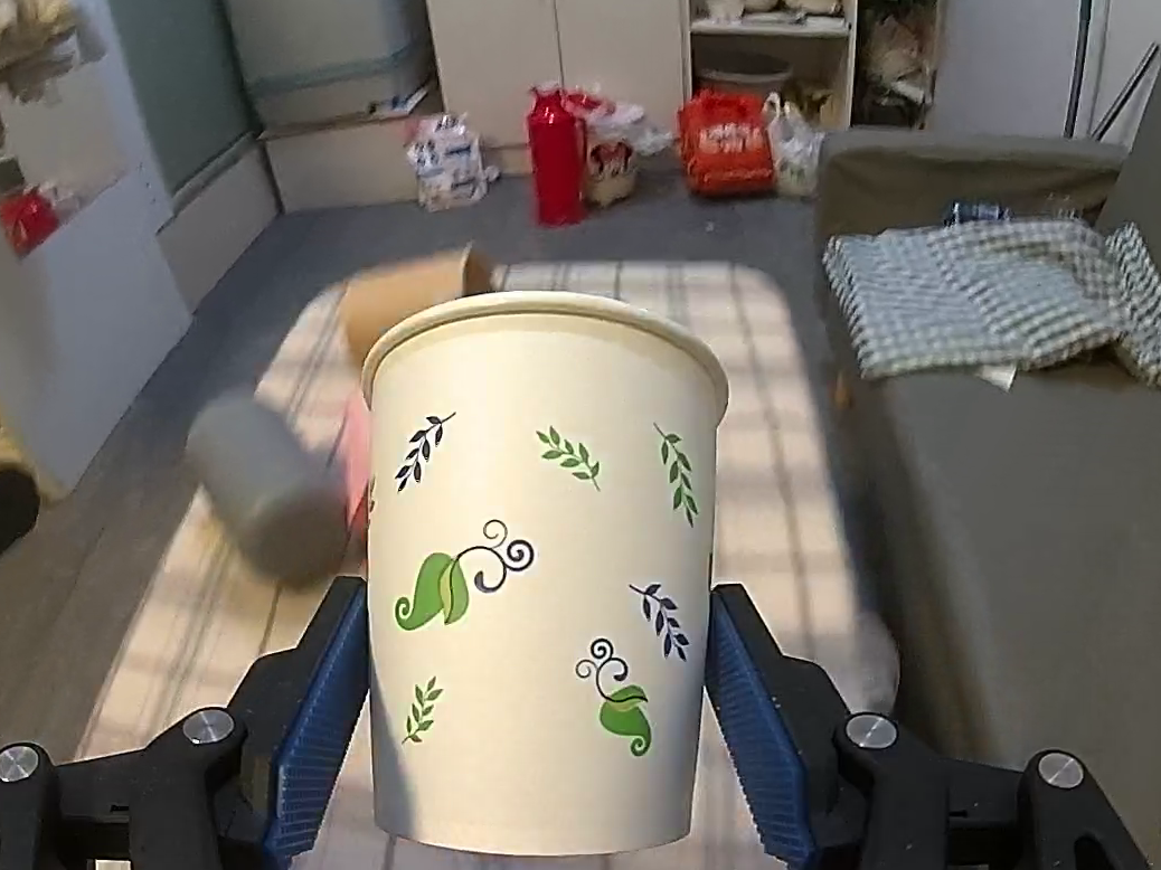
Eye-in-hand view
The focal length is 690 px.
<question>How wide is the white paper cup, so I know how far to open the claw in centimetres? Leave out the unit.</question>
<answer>5.2</answer>
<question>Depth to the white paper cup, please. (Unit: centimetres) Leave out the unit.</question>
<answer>9.7</answer>
